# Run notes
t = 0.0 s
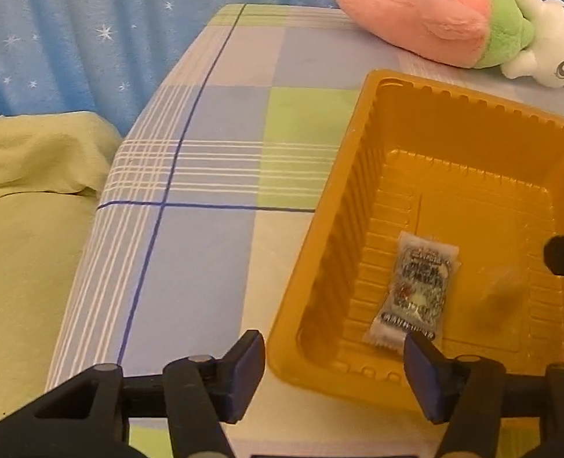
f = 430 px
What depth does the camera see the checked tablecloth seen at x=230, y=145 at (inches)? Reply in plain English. About 15.1 inches.
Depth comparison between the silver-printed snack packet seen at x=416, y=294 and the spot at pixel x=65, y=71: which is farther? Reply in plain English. The spot at pixel x=65, y=71 is farther.
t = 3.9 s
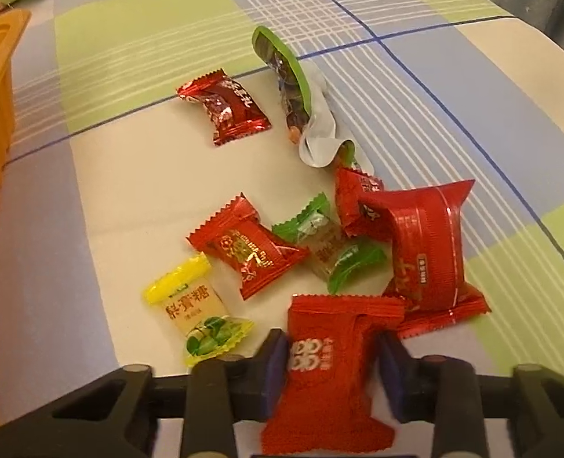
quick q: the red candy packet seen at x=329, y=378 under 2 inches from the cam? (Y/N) N
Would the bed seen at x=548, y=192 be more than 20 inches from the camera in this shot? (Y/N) N
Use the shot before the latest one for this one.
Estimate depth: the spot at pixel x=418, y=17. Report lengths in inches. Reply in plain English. 17.2 inches, roughly.
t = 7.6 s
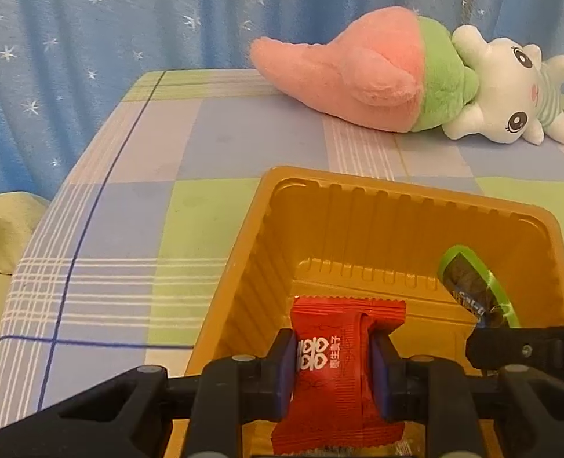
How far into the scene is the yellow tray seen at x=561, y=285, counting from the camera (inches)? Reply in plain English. Its depth is about 8.9 inches.
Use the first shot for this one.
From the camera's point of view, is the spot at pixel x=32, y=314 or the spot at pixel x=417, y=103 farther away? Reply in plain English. The spot at pixel x=32, y=314 is the more distant one.
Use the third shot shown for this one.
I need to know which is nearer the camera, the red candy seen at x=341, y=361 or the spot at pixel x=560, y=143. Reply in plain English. The red candy seen at x=341, y=361 is nearer the lens.
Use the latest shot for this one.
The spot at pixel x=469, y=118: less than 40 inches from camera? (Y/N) Y
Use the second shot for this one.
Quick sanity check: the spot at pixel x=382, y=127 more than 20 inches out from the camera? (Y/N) N
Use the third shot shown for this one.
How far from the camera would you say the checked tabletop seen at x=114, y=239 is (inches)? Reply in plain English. I'd estimate 13.9 inches.
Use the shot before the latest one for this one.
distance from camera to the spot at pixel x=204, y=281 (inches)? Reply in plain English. About 7.0 inches from the camera.
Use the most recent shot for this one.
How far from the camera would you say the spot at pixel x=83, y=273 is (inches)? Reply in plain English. 12.8 inches from the camera.
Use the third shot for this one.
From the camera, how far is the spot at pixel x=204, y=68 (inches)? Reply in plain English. Somewhere near 24.7 inches.
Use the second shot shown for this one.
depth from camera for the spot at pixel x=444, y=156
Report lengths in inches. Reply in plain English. I'd say 9.0 inches.
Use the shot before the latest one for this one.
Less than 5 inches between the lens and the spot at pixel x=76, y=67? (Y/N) N
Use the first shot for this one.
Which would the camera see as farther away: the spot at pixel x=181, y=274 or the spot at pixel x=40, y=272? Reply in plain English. The spot at pixel x=40, y=272, it's more distant.
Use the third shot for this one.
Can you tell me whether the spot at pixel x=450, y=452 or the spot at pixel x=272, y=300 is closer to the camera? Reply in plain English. The nearer one is the spot at pixel x=450, y=452.
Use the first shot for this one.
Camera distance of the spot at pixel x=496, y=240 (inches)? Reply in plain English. It's roughly 12.1 inches from the lens.
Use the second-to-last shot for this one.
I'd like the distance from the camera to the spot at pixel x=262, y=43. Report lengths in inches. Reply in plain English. Depth: 9.5 inches.
